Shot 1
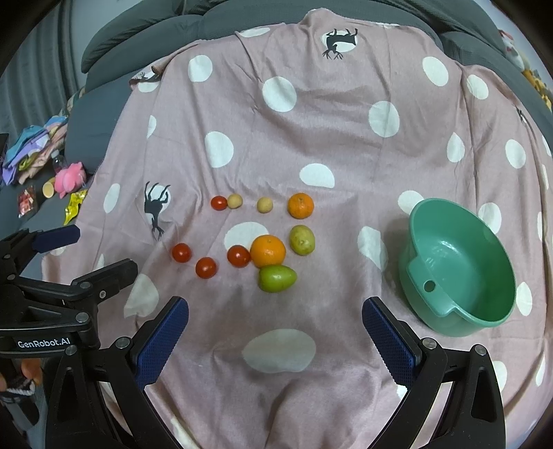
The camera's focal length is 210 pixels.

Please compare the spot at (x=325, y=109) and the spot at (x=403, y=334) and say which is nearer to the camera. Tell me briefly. The spot at (x=403, y=334), I think.
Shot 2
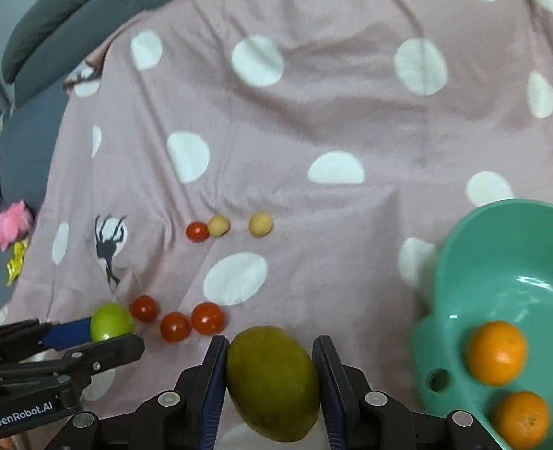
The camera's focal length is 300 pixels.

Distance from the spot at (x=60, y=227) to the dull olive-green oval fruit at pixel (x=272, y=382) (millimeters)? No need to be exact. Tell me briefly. Best guess: 498 millimetres.
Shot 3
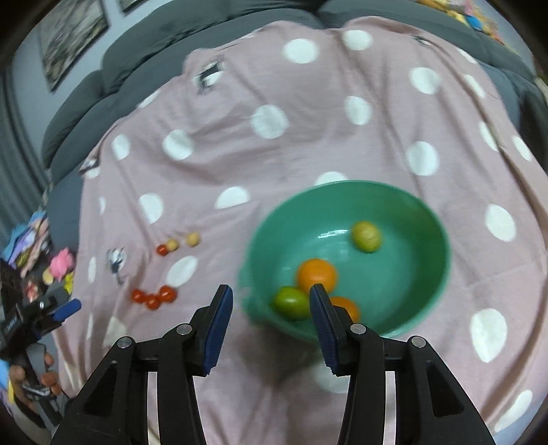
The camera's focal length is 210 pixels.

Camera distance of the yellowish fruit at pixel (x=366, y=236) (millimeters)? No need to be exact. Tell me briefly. Looks like 249 millimetres.
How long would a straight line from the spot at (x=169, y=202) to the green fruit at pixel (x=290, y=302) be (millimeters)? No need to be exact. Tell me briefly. About 370 millimetres apart.
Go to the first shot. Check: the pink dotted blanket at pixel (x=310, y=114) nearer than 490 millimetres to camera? yes
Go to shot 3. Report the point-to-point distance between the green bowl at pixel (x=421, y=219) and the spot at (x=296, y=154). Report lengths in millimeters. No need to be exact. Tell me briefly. Around 291 millimetres.
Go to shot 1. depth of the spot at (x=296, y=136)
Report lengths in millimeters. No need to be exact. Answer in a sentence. It's about 368 millimetres away.
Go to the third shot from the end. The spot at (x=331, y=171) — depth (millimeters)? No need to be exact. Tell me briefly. Roughly 393 millimetres.
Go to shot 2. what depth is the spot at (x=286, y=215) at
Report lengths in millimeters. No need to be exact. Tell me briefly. Estimated at 342 millimetres.
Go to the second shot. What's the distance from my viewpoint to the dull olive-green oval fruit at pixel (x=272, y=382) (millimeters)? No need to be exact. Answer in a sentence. It's roughly 89 millimetres from the lens.
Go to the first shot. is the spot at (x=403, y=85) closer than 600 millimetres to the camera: yes
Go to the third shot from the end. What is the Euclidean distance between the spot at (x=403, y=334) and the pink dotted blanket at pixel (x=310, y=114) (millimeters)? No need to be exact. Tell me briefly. Roughly 379 millimetres in a straight line.
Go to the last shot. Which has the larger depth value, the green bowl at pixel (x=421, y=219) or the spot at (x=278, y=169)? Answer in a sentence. My answer is the spot at (x=278, y=169).
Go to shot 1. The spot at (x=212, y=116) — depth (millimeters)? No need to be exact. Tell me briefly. Somewhere near 355 millimetres.
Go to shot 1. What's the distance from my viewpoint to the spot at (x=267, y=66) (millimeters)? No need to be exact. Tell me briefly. Roughly 304 millimetres from the viewpoint.
